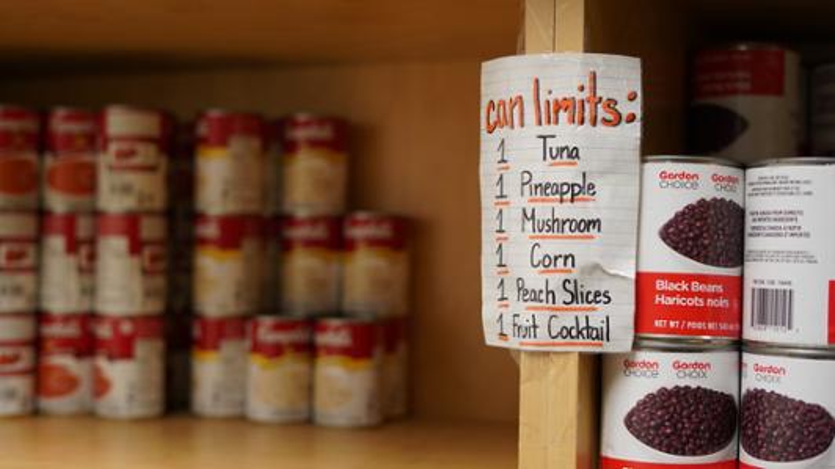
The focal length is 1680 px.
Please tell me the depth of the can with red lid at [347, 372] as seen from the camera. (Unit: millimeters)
Around 1494 mm.

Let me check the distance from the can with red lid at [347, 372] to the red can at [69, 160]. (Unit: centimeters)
33.7 cm

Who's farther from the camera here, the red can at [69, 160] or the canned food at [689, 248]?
The red can is further away.

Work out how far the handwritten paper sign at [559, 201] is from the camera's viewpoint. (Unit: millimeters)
Around 1158 mm.

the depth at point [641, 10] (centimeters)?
About 129.0 cm.

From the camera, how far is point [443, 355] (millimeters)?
Close to 1616 mm.

